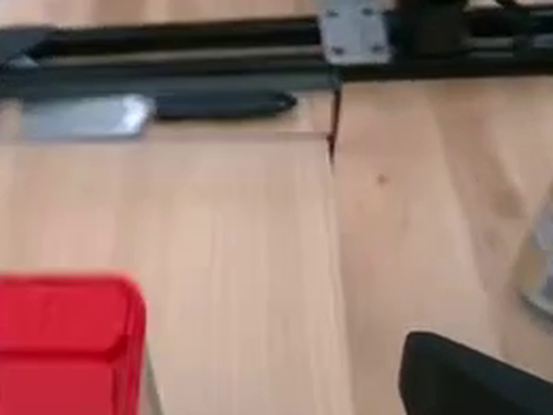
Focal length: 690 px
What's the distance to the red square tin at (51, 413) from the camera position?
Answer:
Around 14.3 cm
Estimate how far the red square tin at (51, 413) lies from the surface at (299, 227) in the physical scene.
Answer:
Around 16.6 cm
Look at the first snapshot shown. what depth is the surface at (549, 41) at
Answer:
Around 61.3 cm
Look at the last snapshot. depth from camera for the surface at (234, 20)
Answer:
Around 63.8 cm
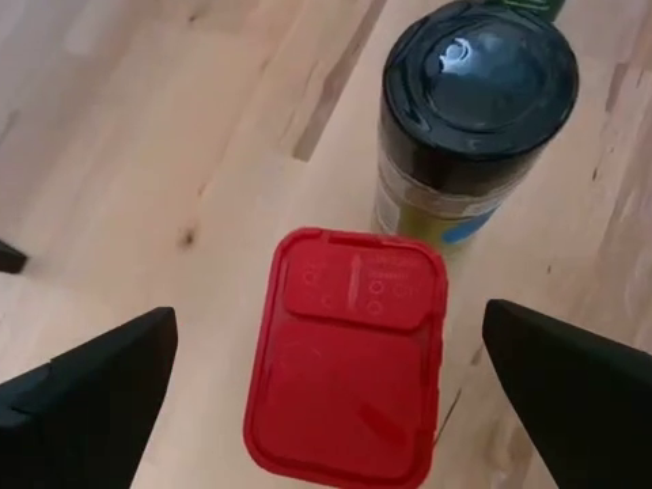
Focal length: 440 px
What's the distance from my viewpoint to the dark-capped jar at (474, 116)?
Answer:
Around 10.7 cm
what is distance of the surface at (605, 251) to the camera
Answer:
Around 20.2 cm
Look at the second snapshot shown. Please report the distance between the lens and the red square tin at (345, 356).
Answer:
Around 11.8 cm
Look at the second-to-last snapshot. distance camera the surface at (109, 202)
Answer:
Around 30.0 cm
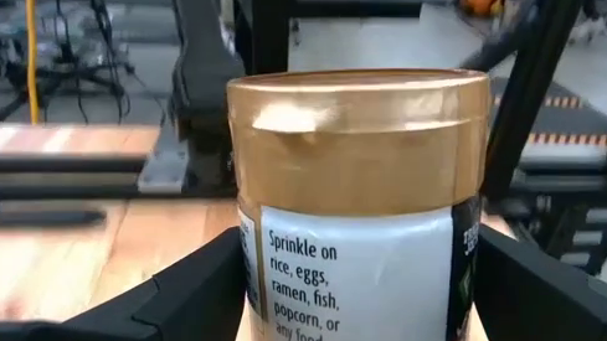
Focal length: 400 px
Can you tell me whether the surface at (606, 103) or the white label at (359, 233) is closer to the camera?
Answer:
The white label at (359, 233)
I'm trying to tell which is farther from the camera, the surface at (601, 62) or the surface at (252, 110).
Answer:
The surface at (601, 62)
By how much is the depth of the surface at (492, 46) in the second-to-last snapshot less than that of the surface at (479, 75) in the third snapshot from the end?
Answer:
50.3 cm
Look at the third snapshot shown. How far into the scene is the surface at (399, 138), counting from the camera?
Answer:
Around 7.2 cm
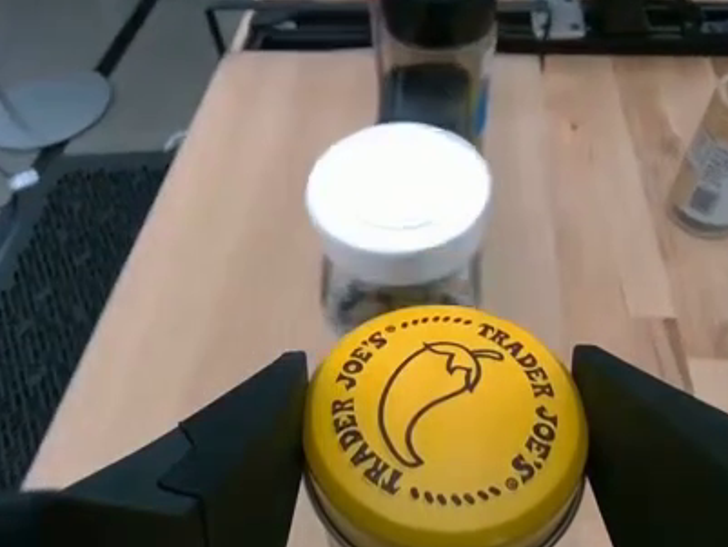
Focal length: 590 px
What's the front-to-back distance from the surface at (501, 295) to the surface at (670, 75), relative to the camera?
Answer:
Around 32.8 cm
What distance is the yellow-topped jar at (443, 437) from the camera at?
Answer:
Around 9.4 cm
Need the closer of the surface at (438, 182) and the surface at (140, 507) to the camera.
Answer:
The surface at (140, 507)
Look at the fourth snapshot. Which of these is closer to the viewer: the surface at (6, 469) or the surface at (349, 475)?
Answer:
The surface at (349, 475)
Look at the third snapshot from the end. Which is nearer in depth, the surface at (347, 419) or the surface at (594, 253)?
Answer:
The surface at (347, 419)
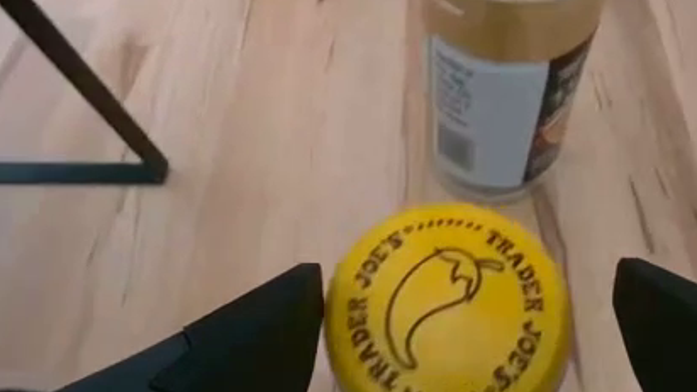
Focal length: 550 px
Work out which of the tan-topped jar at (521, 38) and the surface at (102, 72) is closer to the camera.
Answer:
The tan-topped jar at (521, 38)
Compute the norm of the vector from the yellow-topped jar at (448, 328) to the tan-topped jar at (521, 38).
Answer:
Around 9.2 cm
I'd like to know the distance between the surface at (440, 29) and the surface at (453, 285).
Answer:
Around 9.3 cm
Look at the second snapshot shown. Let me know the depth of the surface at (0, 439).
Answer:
Around 5.1 cm
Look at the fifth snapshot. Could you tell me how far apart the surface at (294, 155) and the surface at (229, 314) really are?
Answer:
Around 18.8 cm
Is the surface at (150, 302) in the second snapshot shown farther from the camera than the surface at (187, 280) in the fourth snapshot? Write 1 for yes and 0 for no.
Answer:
0
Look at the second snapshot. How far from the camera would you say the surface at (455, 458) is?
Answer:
Around 18.4 cm
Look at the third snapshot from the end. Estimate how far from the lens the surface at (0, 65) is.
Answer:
Around 259.8 cm
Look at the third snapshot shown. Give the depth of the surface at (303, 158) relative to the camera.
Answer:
Around 7.5 cm
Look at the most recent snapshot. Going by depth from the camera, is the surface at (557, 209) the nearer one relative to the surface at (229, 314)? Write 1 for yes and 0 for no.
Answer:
0
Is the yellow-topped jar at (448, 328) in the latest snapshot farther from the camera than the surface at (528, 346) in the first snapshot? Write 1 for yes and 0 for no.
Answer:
0
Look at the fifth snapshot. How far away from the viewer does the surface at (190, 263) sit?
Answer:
Around 24.6 cm
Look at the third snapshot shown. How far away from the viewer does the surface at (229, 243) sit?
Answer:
Around 9.2 cm
